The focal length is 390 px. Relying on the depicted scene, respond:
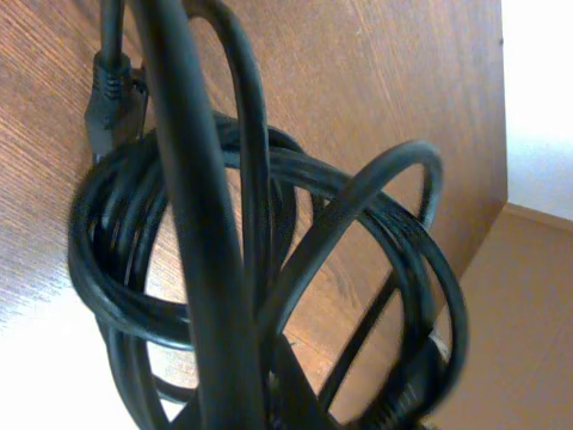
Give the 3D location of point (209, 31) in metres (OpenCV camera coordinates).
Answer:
(-0.048, -0.115, 0.239)

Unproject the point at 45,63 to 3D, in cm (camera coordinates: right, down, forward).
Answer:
(-11.9, -7.5, 18.3)

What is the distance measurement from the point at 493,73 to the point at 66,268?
608mm

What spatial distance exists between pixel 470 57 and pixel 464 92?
44mm

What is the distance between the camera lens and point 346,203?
112mm

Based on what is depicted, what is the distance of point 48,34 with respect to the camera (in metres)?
0.180

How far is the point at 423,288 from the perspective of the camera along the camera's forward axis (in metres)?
0.136

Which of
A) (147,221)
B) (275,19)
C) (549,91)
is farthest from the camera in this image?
(549,91)

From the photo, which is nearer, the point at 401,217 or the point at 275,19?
the point at 401,217

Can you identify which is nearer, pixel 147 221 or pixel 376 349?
pixel 147 221

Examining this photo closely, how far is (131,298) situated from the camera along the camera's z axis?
0.107m

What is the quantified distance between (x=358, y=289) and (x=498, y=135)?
0.398 meters

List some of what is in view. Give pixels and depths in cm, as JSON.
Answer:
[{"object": "moulded black plug", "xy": [108, 88], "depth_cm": 19.5}]

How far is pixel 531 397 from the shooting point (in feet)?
2.301

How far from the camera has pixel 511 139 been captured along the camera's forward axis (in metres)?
0.720

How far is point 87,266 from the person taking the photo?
10.7 cm

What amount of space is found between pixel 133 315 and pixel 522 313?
846 millimetres

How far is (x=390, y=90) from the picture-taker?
0.405 meters
